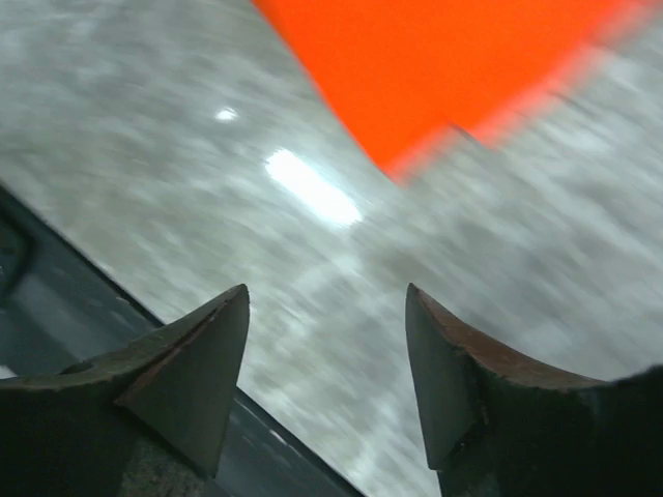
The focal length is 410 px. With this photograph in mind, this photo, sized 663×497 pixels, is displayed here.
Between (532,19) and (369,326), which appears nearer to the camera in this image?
(532,19)

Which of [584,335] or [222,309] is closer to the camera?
[222,309]

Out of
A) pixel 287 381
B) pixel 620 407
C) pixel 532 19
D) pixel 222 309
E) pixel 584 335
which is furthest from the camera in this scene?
pixel 287 381

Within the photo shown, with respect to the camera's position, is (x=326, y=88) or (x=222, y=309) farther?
(x=326, y=88)

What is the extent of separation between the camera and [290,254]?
0.234 metres

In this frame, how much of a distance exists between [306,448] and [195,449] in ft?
0.587

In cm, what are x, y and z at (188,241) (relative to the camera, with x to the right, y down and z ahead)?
(-9.4, -0.3, 25.1)

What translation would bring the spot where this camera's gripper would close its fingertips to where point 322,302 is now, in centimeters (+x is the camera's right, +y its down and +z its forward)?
(-0.5, 1.4, 8.5)

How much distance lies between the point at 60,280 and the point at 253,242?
0.504ft

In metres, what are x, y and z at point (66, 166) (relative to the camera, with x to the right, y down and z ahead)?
(-0.180, -0.053, 0.265)

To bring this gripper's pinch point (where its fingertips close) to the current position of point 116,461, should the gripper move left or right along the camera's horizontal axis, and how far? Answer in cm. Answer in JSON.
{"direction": "left", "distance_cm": 3.1}

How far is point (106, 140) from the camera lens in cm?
25.3

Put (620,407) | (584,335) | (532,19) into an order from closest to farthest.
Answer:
(620,407) → (532,19) → (584,335)

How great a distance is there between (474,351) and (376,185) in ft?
0.453

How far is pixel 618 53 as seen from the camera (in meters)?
0.174

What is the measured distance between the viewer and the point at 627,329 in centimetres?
19.5

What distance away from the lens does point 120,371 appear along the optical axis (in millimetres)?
73

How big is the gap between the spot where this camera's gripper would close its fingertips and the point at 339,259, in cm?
7.9

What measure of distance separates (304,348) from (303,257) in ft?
0.184

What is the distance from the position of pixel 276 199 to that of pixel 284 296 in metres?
0.057

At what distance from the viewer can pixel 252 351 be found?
25.4cm

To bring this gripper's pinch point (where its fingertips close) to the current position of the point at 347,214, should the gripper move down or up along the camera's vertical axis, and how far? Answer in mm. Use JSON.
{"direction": "up", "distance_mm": 36}

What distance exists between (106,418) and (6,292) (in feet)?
1.011

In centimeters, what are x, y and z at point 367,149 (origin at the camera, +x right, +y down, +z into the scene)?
(1.4, -5.0, 21.1)

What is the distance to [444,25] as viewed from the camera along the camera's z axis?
18.8cm

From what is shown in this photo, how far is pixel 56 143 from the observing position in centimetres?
26.3

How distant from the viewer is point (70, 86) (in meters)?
0.252
